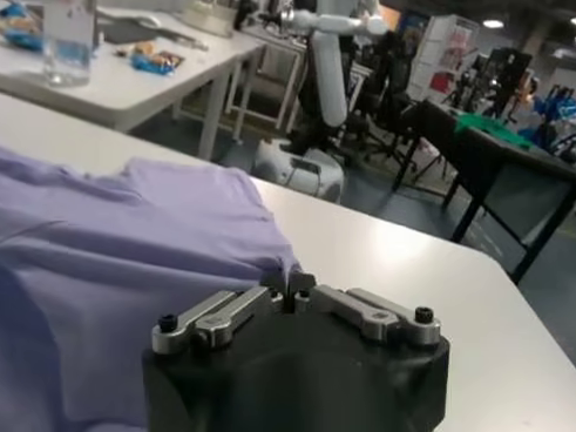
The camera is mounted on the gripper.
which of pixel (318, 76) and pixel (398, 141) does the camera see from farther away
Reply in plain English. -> I'd go with pixel (398, 141).
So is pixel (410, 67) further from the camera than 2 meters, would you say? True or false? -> true
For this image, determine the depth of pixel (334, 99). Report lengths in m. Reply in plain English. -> Approximately 2.13 meters.
